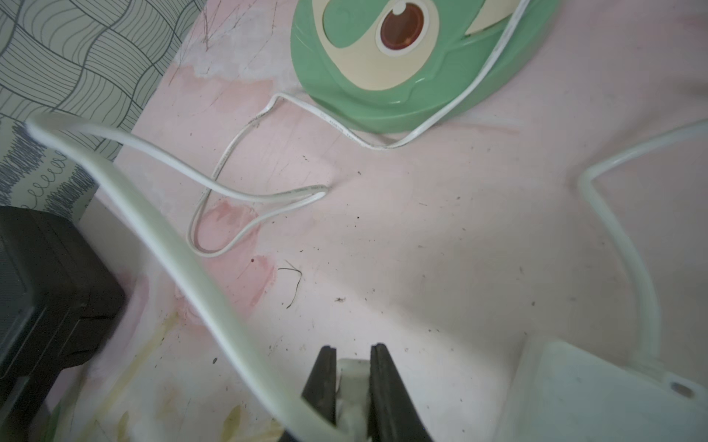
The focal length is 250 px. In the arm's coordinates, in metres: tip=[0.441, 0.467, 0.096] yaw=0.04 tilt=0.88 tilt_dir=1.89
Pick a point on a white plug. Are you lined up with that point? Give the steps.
White plug: at (350, 382)
Spot straight below the gripper: (352, 359)
Offset right in the image ≈ 0.006 m
Offset up in the image ≈ -0.003 m
Image right, in the arm's axes = (cos(yaw), sin(yaw)) = (cos(0.04), sin(0.04)) = (0.999, 0.040)
Image up, in the arm's axes = (-sin(yaw), cos(yaw)) = (-0.040, 0.999)
Move = offset right × image right + offset up × image up = 0.006 × (0.999, 0.040) + (-0.003) × (-0.040, 0.999) = (0.006, -0.003) m
New position = tip + move = (0.441, 0.467) + (0.006, -0.003) = (0.447, 0.464) m
Length of the move = √(0.006² + (-0.003)²) = 0.007 m
Lined up (within 0.02 m)? 0.007 < 0.02, so yes
